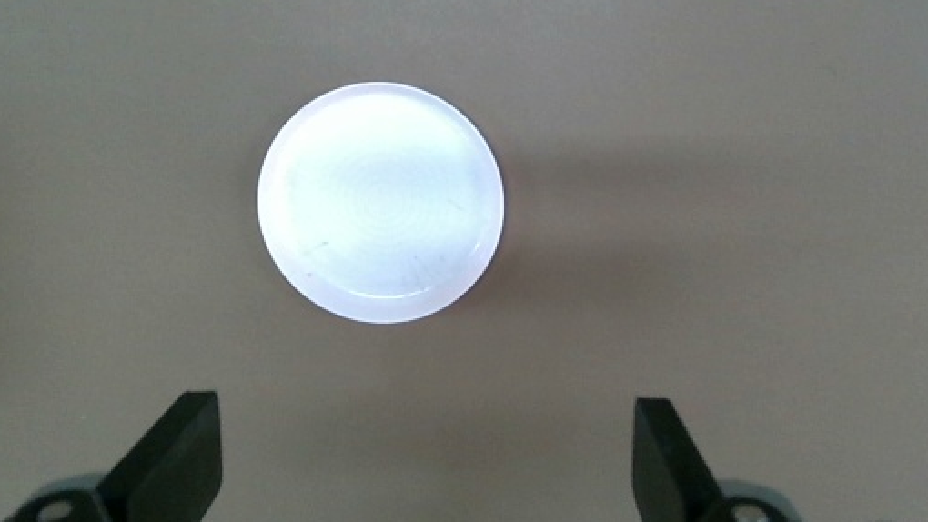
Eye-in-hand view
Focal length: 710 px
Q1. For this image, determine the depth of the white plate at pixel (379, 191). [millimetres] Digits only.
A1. 540

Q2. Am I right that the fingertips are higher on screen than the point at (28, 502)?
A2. yep

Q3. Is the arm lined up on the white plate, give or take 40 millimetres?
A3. nope

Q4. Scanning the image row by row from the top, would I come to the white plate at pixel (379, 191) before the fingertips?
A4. yep

